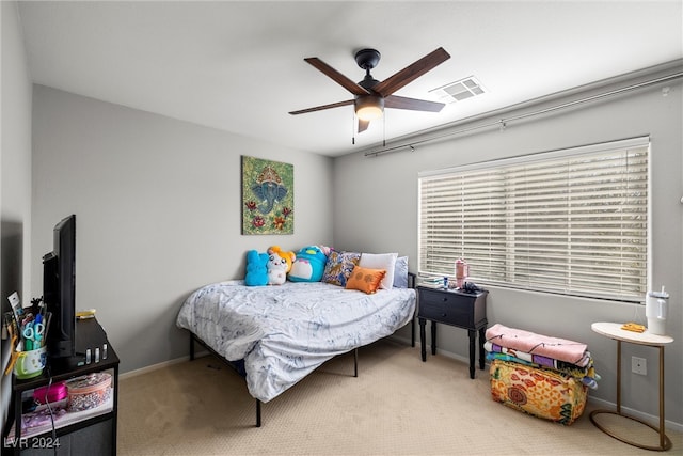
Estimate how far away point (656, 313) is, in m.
1.945
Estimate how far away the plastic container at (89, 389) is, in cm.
144.9
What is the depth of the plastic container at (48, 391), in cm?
139.1
